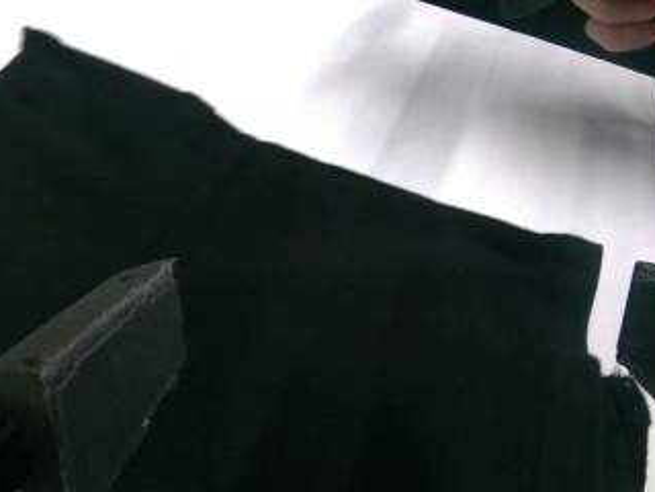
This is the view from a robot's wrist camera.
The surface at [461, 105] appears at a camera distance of 11.5 in.
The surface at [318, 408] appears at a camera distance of 6.5 in.
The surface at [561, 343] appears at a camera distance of 7.5 in.
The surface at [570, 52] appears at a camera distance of 13.9 in.
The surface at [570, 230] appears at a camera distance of 9.3 in.
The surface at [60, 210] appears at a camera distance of 8.1 in.
